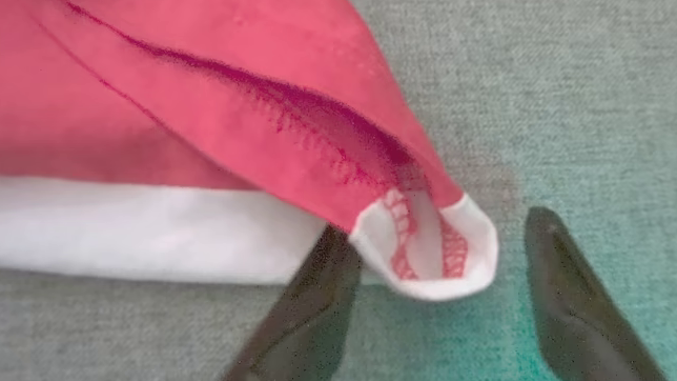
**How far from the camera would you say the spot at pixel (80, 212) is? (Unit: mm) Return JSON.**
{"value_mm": 113}

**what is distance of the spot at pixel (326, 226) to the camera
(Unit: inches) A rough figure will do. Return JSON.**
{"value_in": 4}

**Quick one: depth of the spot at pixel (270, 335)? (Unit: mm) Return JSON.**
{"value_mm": 83}

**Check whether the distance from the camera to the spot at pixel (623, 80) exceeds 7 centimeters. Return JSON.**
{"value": true}

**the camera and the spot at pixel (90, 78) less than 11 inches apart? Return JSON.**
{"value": true}

